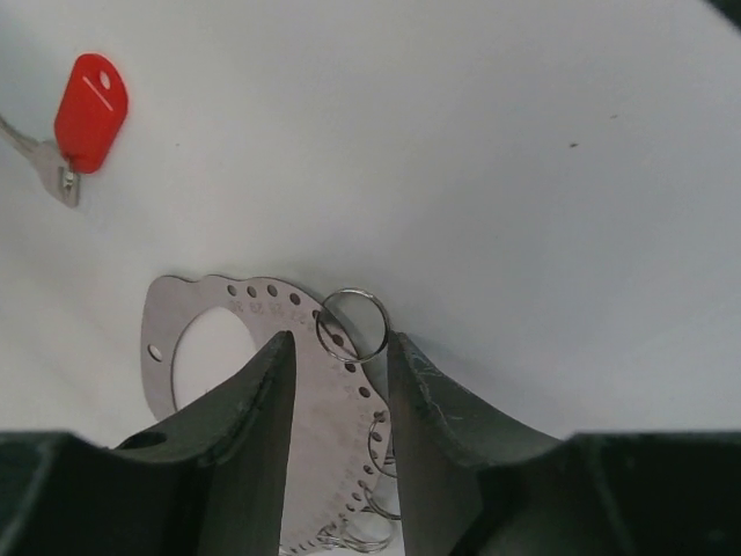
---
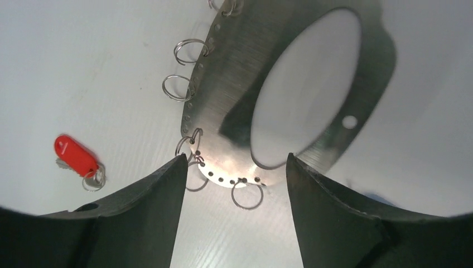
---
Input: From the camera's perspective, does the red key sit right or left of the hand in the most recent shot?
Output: Left.
